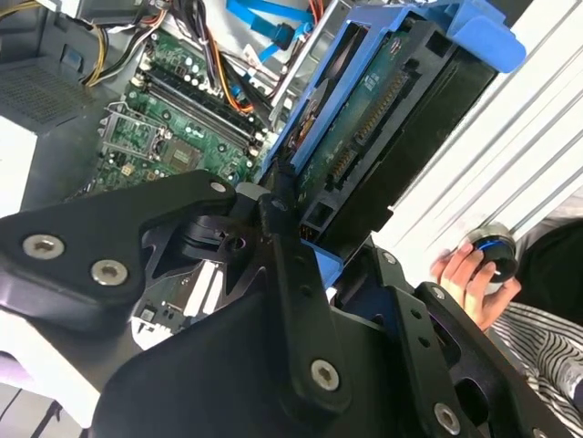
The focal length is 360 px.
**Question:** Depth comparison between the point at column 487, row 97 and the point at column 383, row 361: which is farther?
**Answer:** point at column 487, row 97

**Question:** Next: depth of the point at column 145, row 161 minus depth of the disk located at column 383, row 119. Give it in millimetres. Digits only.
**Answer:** 350

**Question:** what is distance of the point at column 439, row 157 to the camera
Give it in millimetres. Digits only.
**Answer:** 453

